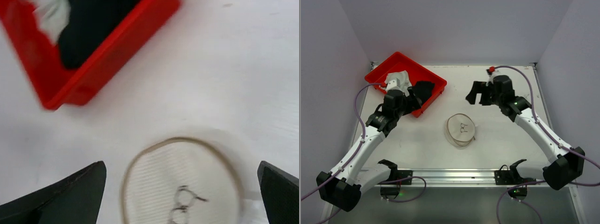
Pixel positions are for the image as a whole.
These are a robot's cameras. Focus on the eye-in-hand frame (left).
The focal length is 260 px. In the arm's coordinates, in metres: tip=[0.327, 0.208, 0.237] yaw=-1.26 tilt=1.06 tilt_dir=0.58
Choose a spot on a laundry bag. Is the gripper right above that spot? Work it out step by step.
Laundry bag: pixel (182, 206)
Going straight down, the gripper lands at: (251, 159)
Error right in the picture ≈ -0.076 m
Error up in the picture ≈ -0.059 m
Picture right, in the arm's axes = (cos(yaw), sin(yaw)) = (cos(-1.26), sin(-1.26)) = (0.306, -0.952)
Picture up, in the arm's axes = (-sin(yaw), cos(yaw)) = (0.952, 0.306)
Move = error right × picture right + error up × picture up = -0.076 × (0.306, -0.952) + (-0.059) × (0.952, 0.306) = (-0.079, 0.054) m
Target = tip + move = (0.327, 0.208) + (-0.079, 0.054) = (0.248, 0.262) m
Distance to move = √((-0.079)² + 0.054²) = 0.096 m
Lined up (within 0.02 m)? 0.096 ≥ 0.02, so no
